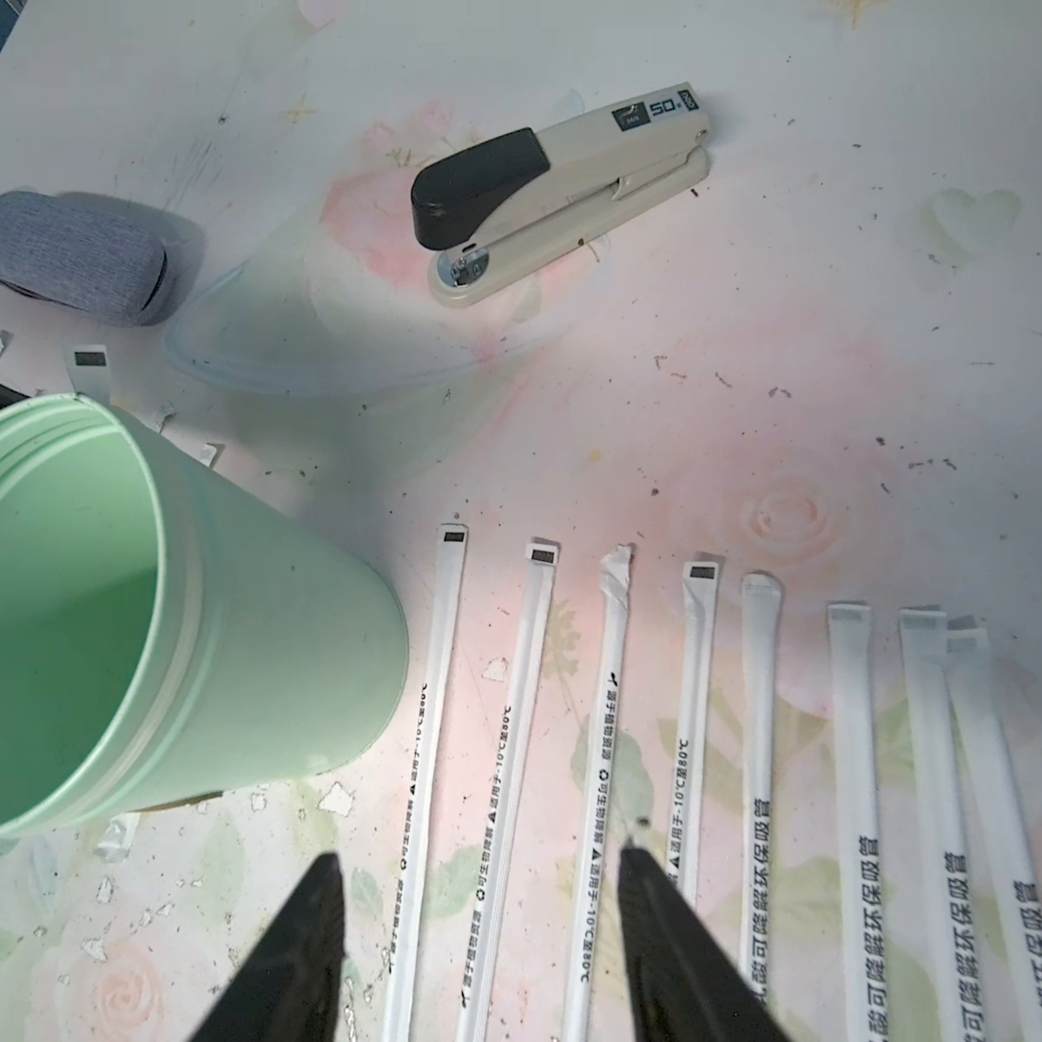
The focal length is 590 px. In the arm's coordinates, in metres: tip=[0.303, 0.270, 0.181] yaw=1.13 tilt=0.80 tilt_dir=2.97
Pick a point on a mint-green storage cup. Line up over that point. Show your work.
Mint-green storage cup: at (26, 703)
Going straight down, the gripper lands at: (571, 790)
Gap right in the picture ≈ -0.176 m
Gap up in the picture ≈ 0.029 m
Picture right, in the arm's axes = (cos(yaw), sin(yaw)) = (cos(1.13), sin(1.13)) = (0.427, 0.904)
Picture up, in the arm's axes = (-sin(yaw), cos(yaw)) = (-0.904, 0.427)
Move = gap right · picture right + gap up · picture up = -0.176 · (0.427, 0.904) + 0.029 · (-0.904, 0.427) = (-0.101, -0.147) m
Target = tip + move = (0.303, 0.270) + (-0.101, -0.147) = (0.202, 0.123) m
Length of the move = √((-0.101)² + (-0.147)²) = 0.178 m
Lined up before the move (within 0.02 m)? 0.178 ≥ 0.02, so no
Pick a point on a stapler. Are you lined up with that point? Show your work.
Stapler: at (530, 193)
Going straight down, the gripper lands at: (571, 790)
Gap right in the picture ≈ -0.005 m
Gap up in the picture ≈ 0.251 m
Picture right, in the arm's axes = (cos(yaw), sin(yaw)) = (cos(1.13), sin(1.13)) = (0.427, 0.904)
Picture up, in the arm's axes = (-sin(yaw), cos(yaw)) = (-0.904, 0.427)
Move = gap right · picture right + gap up · picture up = -0.005 · (0.427, 0.904) + 0.251 · (-0.904, 0.427) = (-0.229, 0.103) m
Target = tip + move = (0.303, 0.270) + (-0.229, 0.103) = (0.074, 0.373) m
Length of the move = √((-0.229)² + 0.103²) = 0.251 m
Lined up (within 0.02 m)? 0.251 ≥ 0.02, so no
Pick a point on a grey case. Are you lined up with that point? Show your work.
Grey case: at (78, 258)
Going straight down, the gripper lands at: (571, 790)
Gap right in the picture ≈ -0.288 m
Gap up in the picture ≈ 0.283 m
Picture right, in the arm's axes = (cos(yaw), sin(yaw)) = (cos(1.13), sin(1.13)) = (0.427, 0.904)
Picture up, in the arm's axes = (-sin(yaw), cos(yaw)) = (-0.904, 0.427)
Move = gap right · picture right + gap up · picture up = -0.288 · (0.427, 0.904) + 0.283 · (-0.904, 0.427) = (-0.379, -0.140) m
Target = tip + move = (0.303, 0.270) + (-0.379, -0.140) = (-0.076, 0.130) m
Length of the move = √((-0.379)² + (-0.140)²) = 0.404 m
Lined up (within 0.02 m)? 0.404 ≥ 0.02, so no
